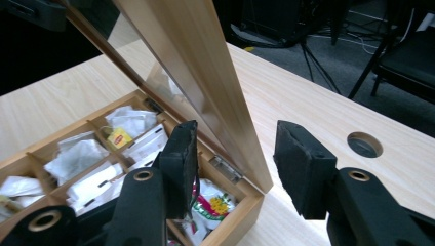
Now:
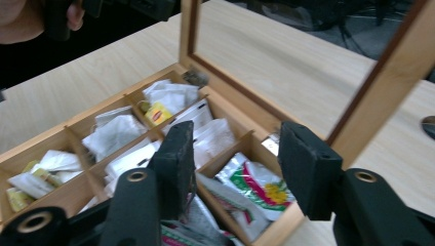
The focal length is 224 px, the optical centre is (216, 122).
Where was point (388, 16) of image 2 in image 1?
[342, 37]
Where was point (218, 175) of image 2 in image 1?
hidden
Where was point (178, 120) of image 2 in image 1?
[137, 143]
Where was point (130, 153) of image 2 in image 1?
[92, 175]
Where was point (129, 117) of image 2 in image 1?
[92, 141]
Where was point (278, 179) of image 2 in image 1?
[222, 193]
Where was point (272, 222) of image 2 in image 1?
[211, 231]
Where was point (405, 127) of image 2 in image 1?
[336, 142]
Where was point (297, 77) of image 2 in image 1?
[250, 99]
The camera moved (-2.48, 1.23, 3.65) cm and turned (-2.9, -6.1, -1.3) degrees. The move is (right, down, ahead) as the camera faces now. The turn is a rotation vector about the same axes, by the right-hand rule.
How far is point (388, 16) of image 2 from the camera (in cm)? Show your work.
In image 1: (342, 37)
Lens distortion: small
With the camera's turn undone = (342, 37) rotated by (2.9, 6.1, 1.3) degrees = (381, 21)
Shift in x = 381 − 388 = -7 px, too small to triangulate
Depth ≈ 162.1 cm
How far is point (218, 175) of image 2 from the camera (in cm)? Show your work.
In image 1: hidden, so can't triangulate
Depth ≈ 20.2 cm
